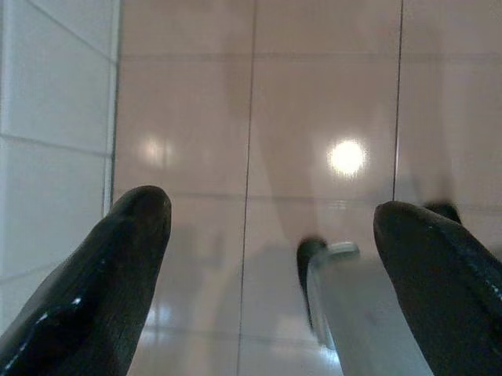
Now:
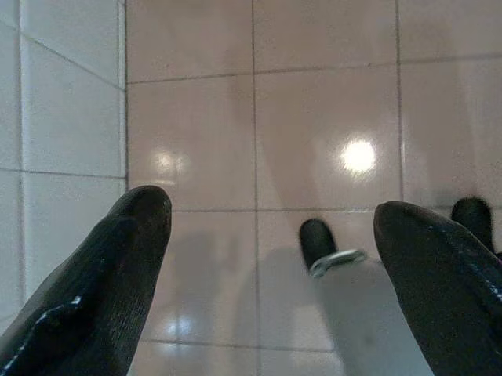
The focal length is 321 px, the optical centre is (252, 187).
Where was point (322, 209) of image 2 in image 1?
[314, 202]
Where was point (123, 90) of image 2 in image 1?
[115, 63]
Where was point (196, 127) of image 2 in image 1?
[189, 108]
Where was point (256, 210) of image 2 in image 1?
[246, 199]
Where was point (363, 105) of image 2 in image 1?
[362, 98]
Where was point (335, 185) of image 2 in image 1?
[328, 178]
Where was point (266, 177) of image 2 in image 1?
[258, 165]
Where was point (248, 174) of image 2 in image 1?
[240, 161]
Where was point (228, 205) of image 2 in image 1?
[218, 192]
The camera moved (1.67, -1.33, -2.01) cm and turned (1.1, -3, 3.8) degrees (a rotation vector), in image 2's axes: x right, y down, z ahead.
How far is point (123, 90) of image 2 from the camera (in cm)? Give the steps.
Same point in image 1: (115, 63)
Lens distortion: small
Without the rotation = (115, 63) rotated by (-1.1, 3, -3.8) degrees = (128, 81)
Parallax in y = 81 - 90 = -9 px, too small to triangulate
Estimated depth ≈ 72.0 cm
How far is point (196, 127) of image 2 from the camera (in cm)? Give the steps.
Same point in image 1: (189, 108)
Lens distortion: small
Without the rotation = (189, 108) rotated by (-1.1, 3, -3.8) degrees = (202, 119)
Parallax in y = 119 - 127 = -8 px, too small to triangulate
Estimated depth ≈ 70.7 cm
